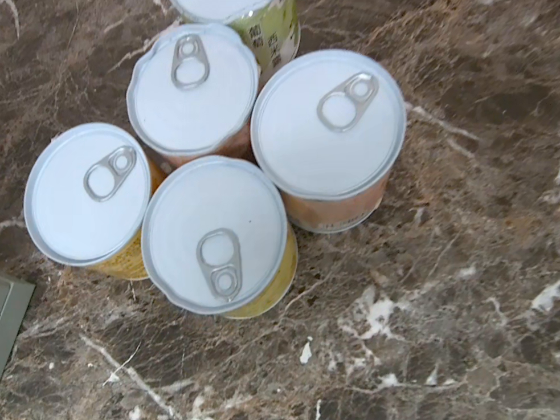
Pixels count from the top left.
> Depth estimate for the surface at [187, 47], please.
221 millimeters
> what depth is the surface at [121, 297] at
248 millimeters
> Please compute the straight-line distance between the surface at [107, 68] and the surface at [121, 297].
169 millimeters
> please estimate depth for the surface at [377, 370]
217 millimeters
